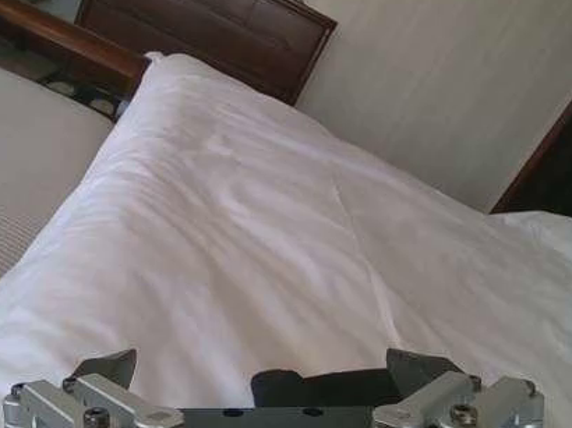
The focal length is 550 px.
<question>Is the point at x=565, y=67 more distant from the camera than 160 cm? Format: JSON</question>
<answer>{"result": true}</answer>
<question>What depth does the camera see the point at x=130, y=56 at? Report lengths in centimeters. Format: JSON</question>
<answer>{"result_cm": 127.8}</answer>
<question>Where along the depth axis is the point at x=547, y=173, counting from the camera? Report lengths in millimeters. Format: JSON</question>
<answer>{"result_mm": 3500}</answer>
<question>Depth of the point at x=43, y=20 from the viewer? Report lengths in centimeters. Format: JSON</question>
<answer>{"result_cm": 122.0}</answer>
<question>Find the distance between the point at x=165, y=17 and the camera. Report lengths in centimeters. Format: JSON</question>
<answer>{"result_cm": 262.3}</answer>
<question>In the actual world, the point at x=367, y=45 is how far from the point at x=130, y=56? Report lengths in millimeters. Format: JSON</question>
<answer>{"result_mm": 2227}</answer>
